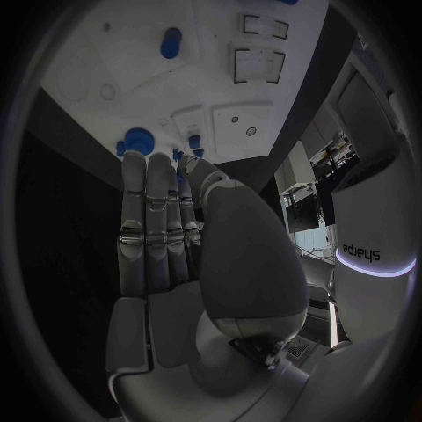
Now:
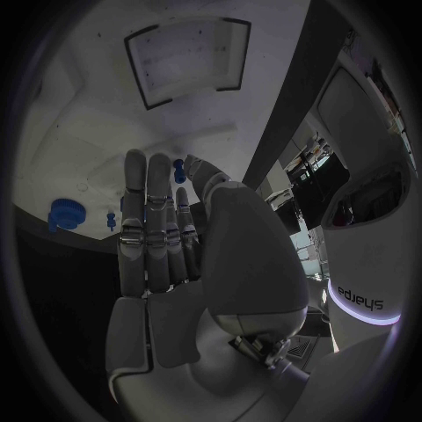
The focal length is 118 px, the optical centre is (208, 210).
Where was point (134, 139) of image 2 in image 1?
[216, 96]
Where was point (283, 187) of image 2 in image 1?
[307, 180]
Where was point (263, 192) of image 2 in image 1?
[286, 179]
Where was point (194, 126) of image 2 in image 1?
[249, 98]
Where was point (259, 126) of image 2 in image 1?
[287, 106]
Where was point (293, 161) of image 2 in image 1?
[318, 153]
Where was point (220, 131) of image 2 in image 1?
[263, 104]
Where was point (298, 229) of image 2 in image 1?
[316, 225]
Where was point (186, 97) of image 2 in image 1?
[249, 81]
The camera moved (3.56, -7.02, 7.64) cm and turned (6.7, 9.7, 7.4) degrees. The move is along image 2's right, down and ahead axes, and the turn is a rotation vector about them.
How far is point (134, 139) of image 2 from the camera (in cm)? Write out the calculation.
Same point in image 1: (216, 96)
Lens distortion: too large to triangulate
Depth by eye ≈ 8.8 cm
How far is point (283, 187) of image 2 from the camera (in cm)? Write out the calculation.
Same point in image 1: (307, 180)
Lens distortion: too large to triangulate
Depth by eye ≈ 131.6 cm
